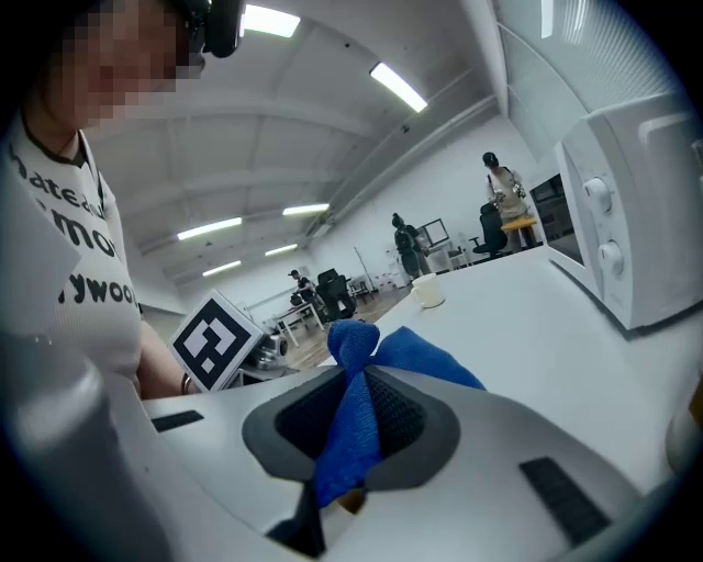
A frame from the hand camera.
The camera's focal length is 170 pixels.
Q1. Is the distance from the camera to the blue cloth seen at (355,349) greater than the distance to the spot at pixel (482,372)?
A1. no

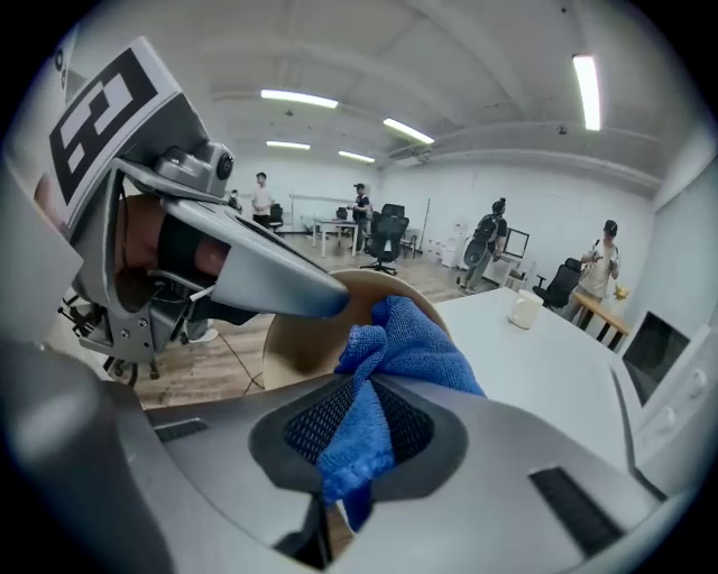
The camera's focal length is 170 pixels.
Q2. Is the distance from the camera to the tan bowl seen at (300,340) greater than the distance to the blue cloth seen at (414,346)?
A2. yes

